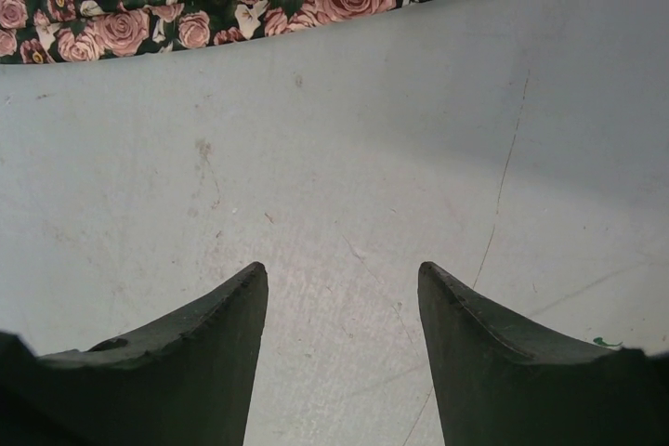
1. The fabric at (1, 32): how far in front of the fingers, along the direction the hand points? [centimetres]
17
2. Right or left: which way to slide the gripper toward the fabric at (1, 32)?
left
